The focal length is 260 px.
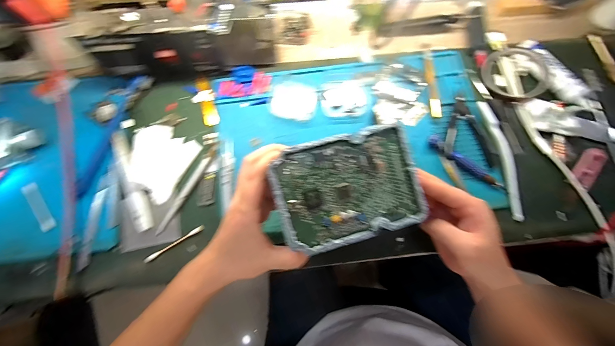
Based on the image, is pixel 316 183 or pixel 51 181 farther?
pixel 51 181

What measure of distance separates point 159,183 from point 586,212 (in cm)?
56.4

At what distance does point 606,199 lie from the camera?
0.36 metres

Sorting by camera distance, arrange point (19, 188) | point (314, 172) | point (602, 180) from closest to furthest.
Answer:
point (314, 172)
point (19, 188)
point (602, 180)

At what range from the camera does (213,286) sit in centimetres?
26.2

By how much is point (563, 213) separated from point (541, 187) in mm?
41

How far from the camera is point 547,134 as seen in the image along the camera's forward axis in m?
0.37

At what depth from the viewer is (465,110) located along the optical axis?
0.37 metres

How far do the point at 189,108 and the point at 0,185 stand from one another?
0.26 m

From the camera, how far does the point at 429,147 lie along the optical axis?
14.41 inches

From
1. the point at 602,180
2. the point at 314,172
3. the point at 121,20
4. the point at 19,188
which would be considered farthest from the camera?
the point at 602,180

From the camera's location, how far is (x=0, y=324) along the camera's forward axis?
0.81 m

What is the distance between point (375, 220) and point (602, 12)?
550 millimetres

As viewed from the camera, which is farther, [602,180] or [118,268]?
[602,180]

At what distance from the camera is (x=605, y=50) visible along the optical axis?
39.2 centimetres

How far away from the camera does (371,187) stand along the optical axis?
0.25 m

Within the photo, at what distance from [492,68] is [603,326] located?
0.59 meters

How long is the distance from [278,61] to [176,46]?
0.14m

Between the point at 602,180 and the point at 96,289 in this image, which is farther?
the point at 602,180

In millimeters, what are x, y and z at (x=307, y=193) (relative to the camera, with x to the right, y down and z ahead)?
(0, 20, 244)

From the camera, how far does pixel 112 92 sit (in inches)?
14.72

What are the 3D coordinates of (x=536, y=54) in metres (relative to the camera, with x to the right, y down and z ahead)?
(0.338, -0.175, 0.382)

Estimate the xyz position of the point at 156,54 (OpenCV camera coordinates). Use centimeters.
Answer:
(-19.5, -15.3, 33.4)
